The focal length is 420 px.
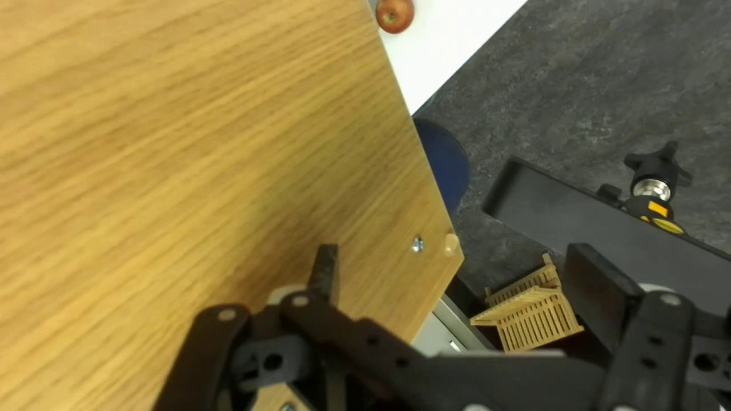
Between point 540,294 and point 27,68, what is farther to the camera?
point 540,294

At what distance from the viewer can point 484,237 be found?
2093 mm

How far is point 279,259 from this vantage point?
15.3 cm

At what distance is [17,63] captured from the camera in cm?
10.0

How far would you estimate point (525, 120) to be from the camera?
1.675 m

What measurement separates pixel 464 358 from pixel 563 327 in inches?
79.14

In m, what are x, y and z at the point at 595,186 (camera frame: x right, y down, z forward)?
(0.907, -0.079, 1.671)

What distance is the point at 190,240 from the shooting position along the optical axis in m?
0.129

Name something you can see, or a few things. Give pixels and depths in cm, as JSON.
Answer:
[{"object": "door", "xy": [228, 143], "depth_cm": 13.9}]

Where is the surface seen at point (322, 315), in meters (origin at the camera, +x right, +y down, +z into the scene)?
(-0.012, 0.028, 0.108)

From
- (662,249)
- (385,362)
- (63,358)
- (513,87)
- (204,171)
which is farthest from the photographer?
(513,87)

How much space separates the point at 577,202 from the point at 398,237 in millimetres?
90

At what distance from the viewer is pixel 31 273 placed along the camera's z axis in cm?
10.1

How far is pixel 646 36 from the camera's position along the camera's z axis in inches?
52.41

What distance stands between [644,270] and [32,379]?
9.20 inches

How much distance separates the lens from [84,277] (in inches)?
4.31

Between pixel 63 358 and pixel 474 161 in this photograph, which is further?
pixel 474 161

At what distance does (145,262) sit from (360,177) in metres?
0.094
